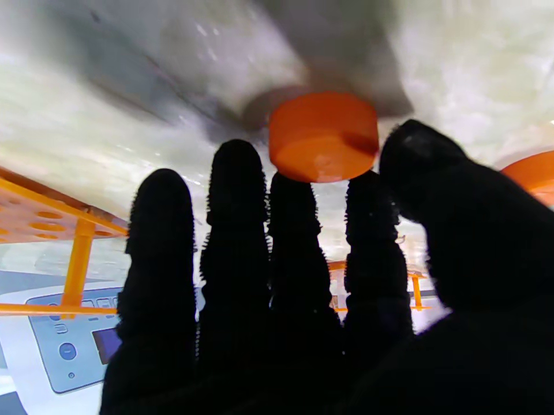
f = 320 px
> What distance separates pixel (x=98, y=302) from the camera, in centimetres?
~63.1cm
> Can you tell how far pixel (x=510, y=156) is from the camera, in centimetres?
~11.7cm
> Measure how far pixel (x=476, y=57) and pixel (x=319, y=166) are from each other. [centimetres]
~4.9cm
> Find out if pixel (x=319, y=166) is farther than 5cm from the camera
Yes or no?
Yes
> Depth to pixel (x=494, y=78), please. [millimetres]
~78mm
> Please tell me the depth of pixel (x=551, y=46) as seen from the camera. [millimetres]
~67mm
